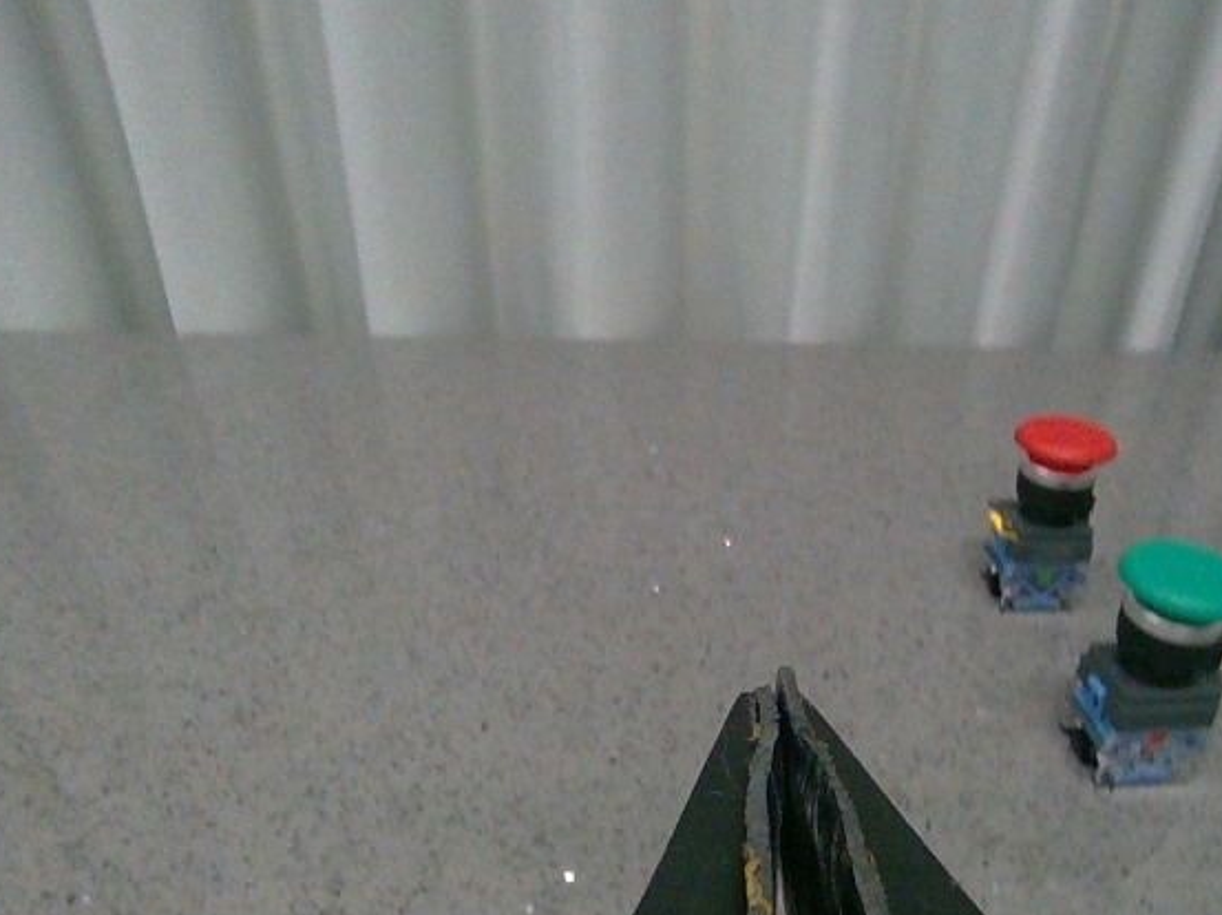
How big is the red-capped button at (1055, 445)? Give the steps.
Actual size: about 3.6 cm
Endpoints: (1022, 445), (1117, 445)
Size in the image = 1117 - 1022 = 95 px
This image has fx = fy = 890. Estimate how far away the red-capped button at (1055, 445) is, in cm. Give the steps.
Distance = focal length * actual size / size in the image = 890 * 3.6 / 95 = 33.7 cm
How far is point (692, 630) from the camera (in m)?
0.356
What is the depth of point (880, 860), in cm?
7.1
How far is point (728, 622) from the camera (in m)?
0.360
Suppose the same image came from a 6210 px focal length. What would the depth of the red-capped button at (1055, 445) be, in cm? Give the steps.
Distance = focal length * actual size / size in the image = 6210 * 3.6 / 95 = 235.3 cm
